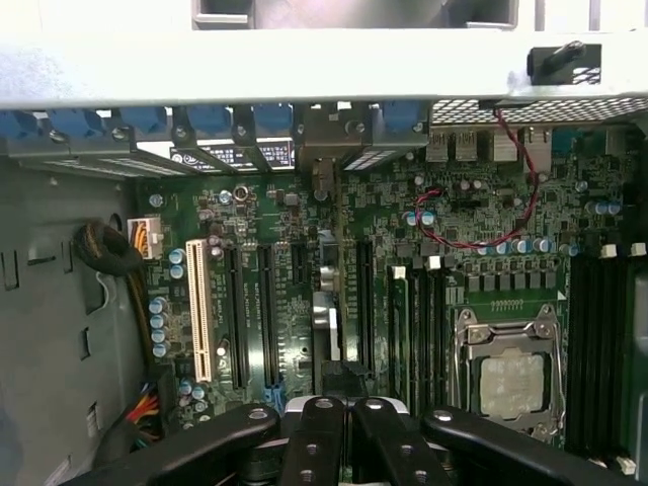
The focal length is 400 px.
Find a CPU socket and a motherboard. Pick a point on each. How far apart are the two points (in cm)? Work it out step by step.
CPU socket: at (507, 363), depth ≈ 26.0 cm
Motherboard: at (268, 262), depth ≈ 24.8 cm
Gap in the image plane ≈ 16.9 cm
Depth gap = 26.0 - 24.8 = 1.2 cm
Distance = √(gap in the image plane² + depth gap²) = √(16.9² + 1.2²) = 16.9 cm
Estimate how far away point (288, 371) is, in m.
0.256
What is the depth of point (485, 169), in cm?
25.1
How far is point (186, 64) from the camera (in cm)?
9.3
